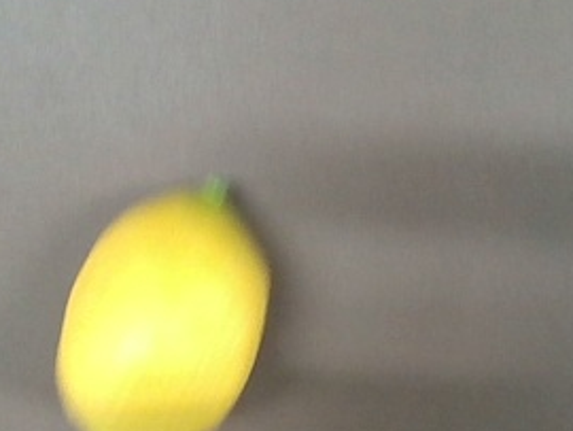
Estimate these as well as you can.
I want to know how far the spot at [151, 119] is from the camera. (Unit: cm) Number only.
29.4
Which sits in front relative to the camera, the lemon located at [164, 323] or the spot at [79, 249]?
lemon located at [164, 323]
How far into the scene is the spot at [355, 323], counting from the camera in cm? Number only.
30.5
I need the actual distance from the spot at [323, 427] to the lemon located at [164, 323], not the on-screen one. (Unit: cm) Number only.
10.2
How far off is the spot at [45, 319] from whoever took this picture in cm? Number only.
30.5
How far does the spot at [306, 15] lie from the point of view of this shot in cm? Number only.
28.9
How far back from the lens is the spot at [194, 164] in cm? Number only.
29.7
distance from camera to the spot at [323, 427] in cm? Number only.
31.1
